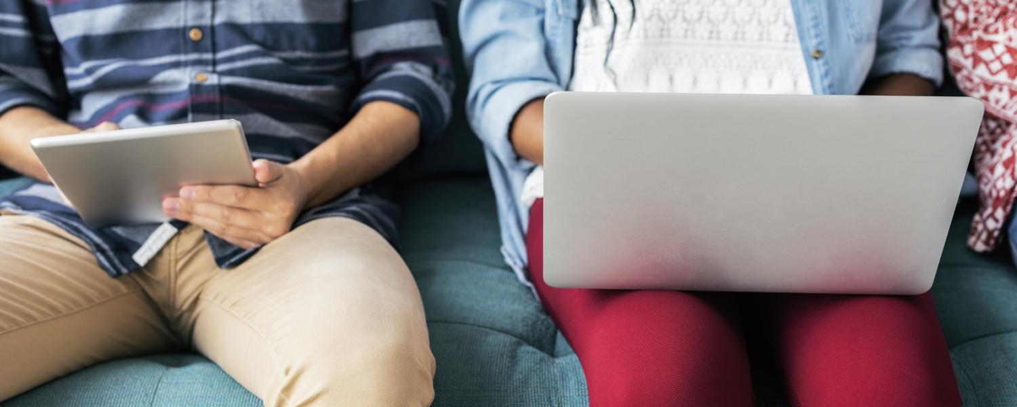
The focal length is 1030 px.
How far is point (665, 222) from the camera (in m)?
0.877
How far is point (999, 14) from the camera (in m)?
1.169
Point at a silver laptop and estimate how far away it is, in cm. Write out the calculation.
Position in the image: (752, 190)
Endpoints: (544, 199), (962, 181)
Size in the image = sqrt((962 - 544)^2 + (199 - 181)^2) = 418 px
Physical size ≈ 34.6 cm
Distance = focal length * physical size / size in the image = 1030 * 34.6 / 418 = 85.3 cm
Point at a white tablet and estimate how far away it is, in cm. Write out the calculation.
Position in the image: (144, 167)
Endpoints: (54, 179), (249, 152)
Size in the image = sqrt((249 - 54)^2 + (179 - 152)^2) = 197 px
Physical size ≈ 18.7 cm
Distance = focal length * physical size / size in the image = 1030 * 18.7 / 197 = 97.8 cm
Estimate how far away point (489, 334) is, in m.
1.102
